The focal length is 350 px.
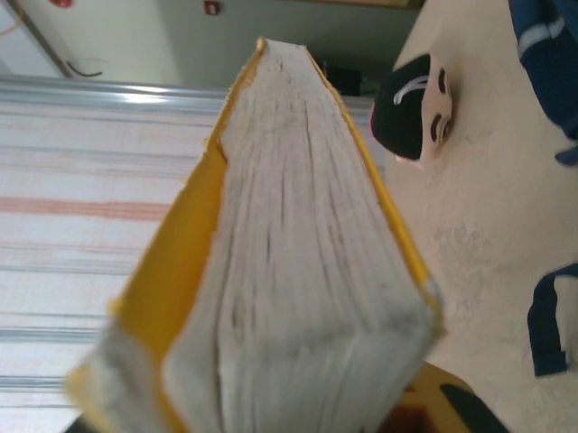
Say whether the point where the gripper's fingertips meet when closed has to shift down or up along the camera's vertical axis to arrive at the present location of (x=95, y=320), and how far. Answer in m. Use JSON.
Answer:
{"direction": "down", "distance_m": 0.148}

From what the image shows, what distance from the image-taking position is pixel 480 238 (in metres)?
0.36

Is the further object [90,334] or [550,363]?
[90,334]

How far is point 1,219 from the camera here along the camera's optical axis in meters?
0.65

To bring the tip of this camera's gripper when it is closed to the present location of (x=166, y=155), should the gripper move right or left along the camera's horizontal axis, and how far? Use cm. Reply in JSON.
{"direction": "left", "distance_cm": 24.2}

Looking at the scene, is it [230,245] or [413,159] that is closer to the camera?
[230,245]

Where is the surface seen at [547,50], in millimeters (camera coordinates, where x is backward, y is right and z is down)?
(-231, 170, -110)

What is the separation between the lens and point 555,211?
0.26 meters

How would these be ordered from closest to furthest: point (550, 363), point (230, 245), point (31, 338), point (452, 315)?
point (230, 245), point (550, 363), point (452, 315), point (31, 338)

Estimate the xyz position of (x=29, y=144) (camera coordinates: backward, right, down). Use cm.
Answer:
(-67.9, -50.8, -13.8)

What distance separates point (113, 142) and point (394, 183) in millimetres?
539

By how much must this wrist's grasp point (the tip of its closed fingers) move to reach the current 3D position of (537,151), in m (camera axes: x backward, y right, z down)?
(-0.191, 0.201, -0.088)

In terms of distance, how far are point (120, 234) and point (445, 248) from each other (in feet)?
1.80

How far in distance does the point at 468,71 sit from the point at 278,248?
42.3 cm

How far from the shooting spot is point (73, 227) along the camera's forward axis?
2.121ft

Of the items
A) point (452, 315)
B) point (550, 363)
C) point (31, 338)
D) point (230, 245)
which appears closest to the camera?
point (230, 245)

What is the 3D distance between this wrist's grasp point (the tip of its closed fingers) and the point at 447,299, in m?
0.38

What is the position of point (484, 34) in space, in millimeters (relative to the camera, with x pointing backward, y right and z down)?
(-366, 203, -190)

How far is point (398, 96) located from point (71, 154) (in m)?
0.61

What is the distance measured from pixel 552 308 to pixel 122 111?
2.444 feet

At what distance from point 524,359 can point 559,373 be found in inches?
1.48

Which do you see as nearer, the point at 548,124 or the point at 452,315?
the point at 548,124

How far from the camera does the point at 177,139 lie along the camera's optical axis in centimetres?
69.3

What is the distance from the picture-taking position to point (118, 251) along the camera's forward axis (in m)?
0.64

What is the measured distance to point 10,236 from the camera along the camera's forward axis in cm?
63.8

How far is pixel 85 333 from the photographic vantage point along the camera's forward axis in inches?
23.90

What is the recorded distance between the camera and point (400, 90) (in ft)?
1.34
